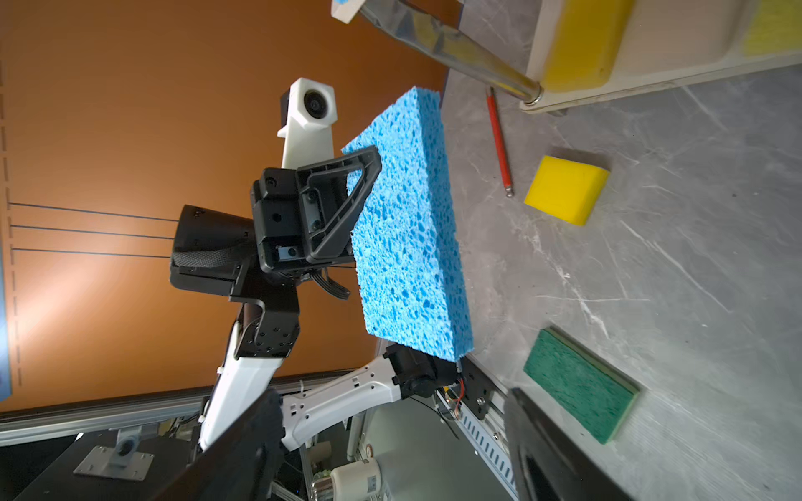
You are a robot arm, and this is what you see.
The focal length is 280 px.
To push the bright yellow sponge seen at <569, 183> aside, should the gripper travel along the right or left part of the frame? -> right
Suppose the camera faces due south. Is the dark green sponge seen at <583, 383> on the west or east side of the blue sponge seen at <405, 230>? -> west
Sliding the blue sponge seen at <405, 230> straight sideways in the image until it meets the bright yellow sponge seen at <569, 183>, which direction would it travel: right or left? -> right
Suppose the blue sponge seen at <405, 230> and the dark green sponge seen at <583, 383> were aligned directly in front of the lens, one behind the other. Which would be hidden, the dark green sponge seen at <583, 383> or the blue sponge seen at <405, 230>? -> the dark green sponge
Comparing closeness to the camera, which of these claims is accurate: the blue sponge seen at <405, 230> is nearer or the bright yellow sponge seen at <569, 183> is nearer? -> the blue sponge is nearer
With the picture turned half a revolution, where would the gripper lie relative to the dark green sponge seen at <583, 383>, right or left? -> right
